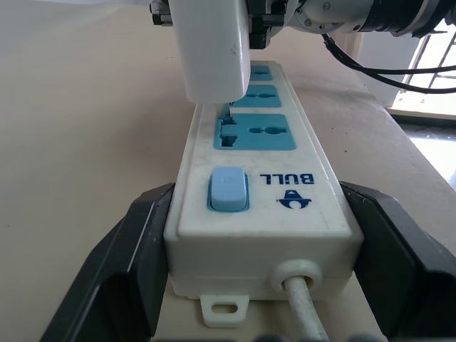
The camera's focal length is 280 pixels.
From the image, the width of the small blue switch located at 229,187 is estimated at 1.1 centimeters.
In this image, the depth of the small blue switch located at 229,187 is roughly 8.8 centimeters.
